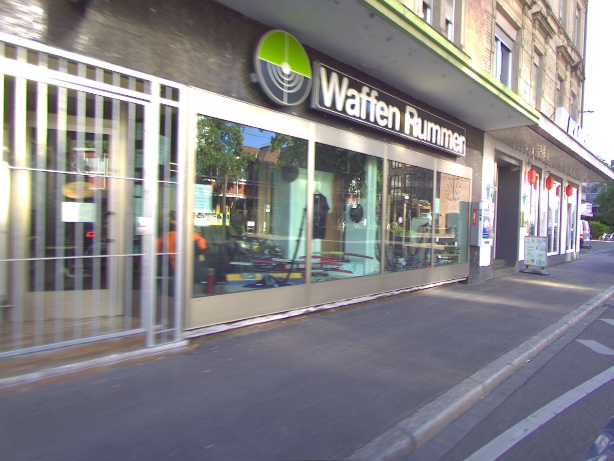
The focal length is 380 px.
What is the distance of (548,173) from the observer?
44.1 ft

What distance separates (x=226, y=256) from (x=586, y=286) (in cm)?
851

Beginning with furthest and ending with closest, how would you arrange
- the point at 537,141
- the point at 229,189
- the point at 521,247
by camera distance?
the point at 521,247
the point at 537,141
the point at 229,189

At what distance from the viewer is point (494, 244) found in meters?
10.0

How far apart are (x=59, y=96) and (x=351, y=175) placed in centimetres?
445

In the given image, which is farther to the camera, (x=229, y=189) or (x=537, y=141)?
(x=537, y=141)

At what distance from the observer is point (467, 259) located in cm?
897

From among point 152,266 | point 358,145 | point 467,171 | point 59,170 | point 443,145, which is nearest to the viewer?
point 59,170

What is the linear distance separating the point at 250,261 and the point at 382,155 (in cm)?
280

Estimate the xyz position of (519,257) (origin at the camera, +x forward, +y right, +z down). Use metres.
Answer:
(11.57, 6.59, 0.82)

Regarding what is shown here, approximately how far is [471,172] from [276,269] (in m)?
5.63

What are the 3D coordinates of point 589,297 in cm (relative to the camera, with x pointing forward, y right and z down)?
(770, 585, 134)

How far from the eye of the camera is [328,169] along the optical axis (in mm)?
6673

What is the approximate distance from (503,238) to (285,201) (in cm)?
862

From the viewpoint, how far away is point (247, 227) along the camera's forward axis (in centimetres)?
641

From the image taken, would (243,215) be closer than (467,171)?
Yes

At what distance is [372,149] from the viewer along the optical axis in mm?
6168

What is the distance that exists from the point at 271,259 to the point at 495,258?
8.69 m

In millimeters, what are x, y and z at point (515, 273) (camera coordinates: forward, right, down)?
(10744, 5997, 1189)

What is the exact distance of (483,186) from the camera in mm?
9431

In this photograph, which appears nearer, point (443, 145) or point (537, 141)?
point (443, 145)

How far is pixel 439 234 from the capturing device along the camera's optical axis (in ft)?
29.3

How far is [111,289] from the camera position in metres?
4.47
